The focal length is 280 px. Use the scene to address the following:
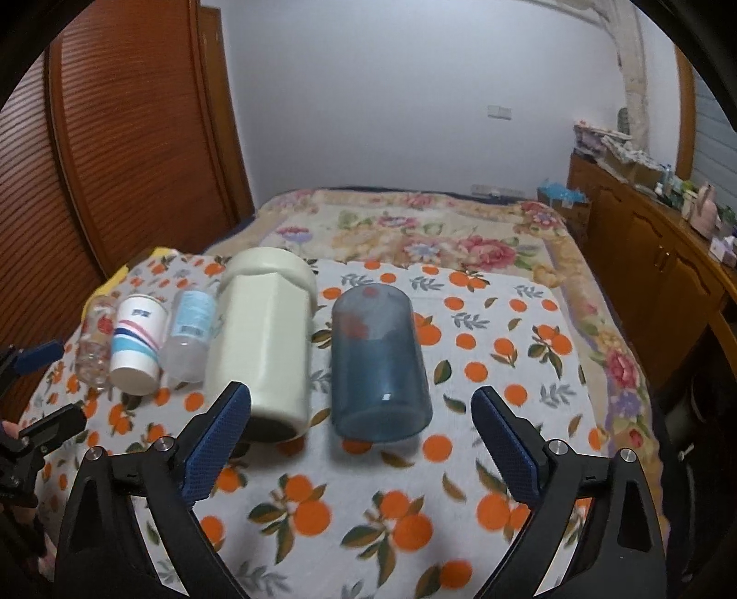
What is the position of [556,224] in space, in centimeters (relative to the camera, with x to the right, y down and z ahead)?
(80.0, -33.5, 93.0)

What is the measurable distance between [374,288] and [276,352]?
0.086m

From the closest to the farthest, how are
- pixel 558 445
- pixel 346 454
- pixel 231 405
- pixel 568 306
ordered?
pixel 558 445
pixel 231 405
pixel 346 454
pixel 568 306

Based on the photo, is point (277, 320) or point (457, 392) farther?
point (457, 392)

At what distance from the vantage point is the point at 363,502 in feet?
0.498

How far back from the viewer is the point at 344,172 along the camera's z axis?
79.01 inches

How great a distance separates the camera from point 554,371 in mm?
208

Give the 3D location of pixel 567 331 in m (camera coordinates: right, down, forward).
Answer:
(0.215, 0.026, 0.238)

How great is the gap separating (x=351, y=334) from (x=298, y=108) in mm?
2177

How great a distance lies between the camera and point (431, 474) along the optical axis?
162 millimetres

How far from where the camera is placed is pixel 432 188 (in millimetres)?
1951

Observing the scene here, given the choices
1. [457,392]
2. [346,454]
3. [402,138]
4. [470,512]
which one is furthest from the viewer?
[402,138]

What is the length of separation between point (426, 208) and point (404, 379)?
1100 millimetres

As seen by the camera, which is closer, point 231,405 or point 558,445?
point 558,445

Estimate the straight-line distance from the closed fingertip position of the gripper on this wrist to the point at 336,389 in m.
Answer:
0.046

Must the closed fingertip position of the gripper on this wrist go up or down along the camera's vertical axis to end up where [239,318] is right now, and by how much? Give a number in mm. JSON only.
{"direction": "up", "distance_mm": 28}

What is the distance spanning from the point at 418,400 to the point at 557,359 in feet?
0.538

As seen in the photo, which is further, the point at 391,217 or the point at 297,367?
the point at 391,217

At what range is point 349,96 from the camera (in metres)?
1.594

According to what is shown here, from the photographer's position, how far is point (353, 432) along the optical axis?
0.161 metres

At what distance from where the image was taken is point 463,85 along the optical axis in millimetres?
1373

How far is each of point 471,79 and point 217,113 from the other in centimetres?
156.9

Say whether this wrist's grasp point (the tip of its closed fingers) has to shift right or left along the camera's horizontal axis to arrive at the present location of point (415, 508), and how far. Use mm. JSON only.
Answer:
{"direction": "right", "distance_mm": 34}

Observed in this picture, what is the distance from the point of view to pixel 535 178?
1.659 metres

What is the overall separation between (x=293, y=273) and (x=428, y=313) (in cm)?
13.9

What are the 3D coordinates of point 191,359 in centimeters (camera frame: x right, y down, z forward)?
(-14.5, 4.6, 20.8)

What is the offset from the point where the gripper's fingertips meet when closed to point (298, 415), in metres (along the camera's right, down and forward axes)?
(-0.039, 0.029, 0.027)
